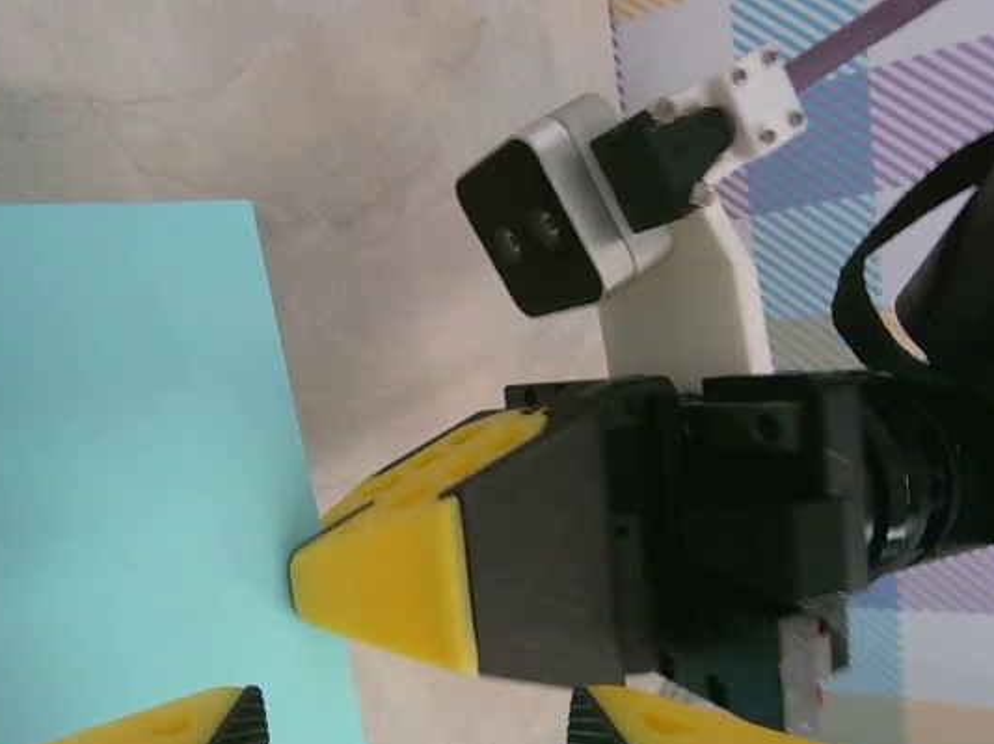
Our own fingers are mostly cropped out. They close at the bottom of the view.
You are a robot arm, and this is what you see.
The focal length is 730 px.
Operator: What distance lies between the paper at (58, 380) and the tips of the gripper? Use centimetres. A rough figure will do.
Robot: approx 8 cm
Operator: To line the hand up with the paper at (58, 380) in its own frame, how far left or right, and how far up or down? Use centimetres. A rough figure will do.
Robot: left 6 cm and up 3 cm
